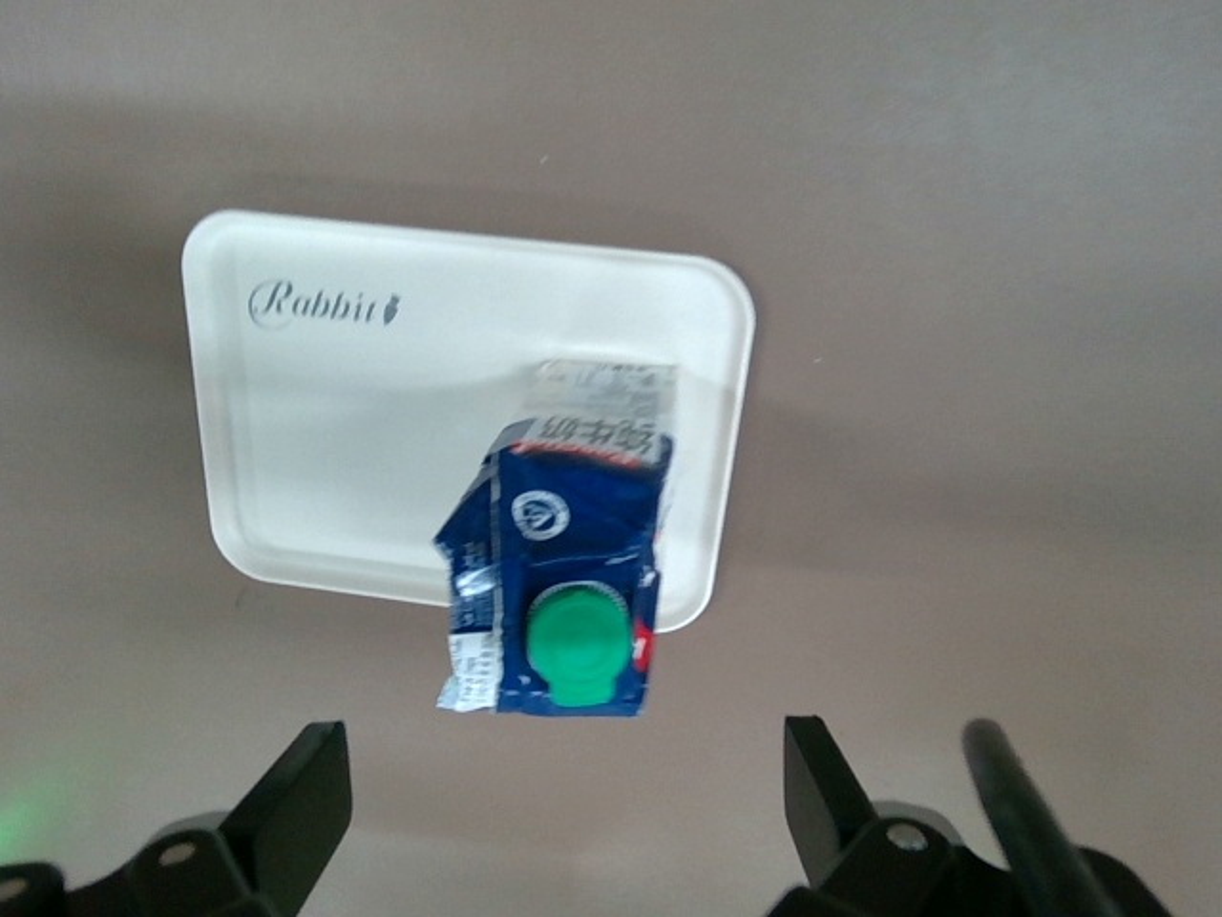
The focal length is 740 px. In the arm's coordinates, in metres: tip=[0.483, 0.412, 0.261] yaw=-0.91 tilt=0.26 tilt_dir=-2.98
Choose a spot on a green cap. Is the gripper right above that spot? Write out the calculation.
Green cap: at (579, 629)
Going straight down, the gripper lands at: (603, 593)
Error right in the picture ≈ -0.007 m
Error up in the picture ≈ -0.009 m
Picture right, in the arm's axes = (cos(yaw), sin(yaw)) = (cos(-0.91), sin(-0.91)) = (0.614, -0.790)
Picture up, in the arm's axes = (-sin(yaw), cos(yaw)) = (0.790, 0.614)
Move = error right · picture right + error up · picture up = -0.007 · (0.614, -0.790) + (-0.009) · (0.790, 0.614) = (-0.011, 0.000) m
Goal = tip + move = (0.483, 0.412) + (-0.011, 0.000) = (0.472, 0.412) m
Length of the move = √((-0.011)² + 0.000²) = 0.011 m
Lined up (within 0.02 m)? 0.011 < 0.02, so yes
